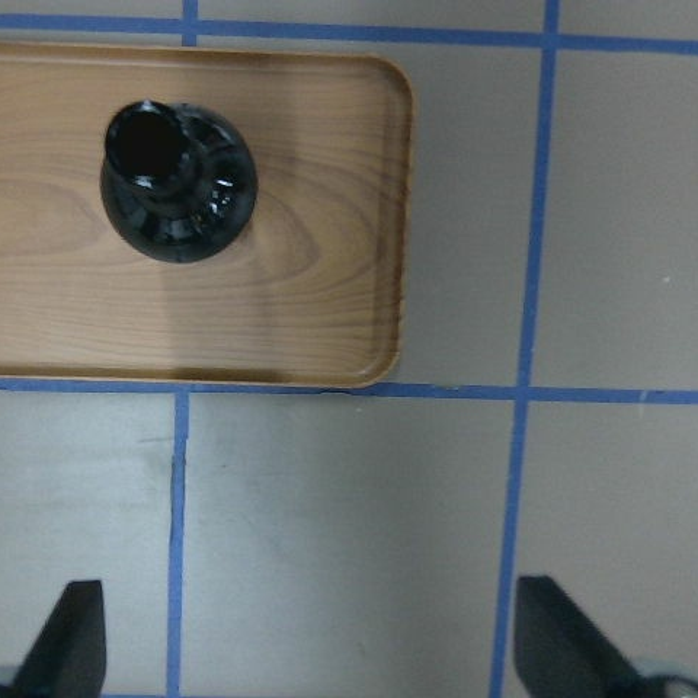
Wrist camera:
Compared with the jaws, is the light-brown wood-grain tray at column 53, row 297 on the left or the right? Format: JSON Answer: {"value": "left"}
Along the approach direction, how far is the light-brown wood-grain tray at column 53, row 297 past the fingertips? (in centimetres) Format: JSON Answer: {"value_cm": 31.4}
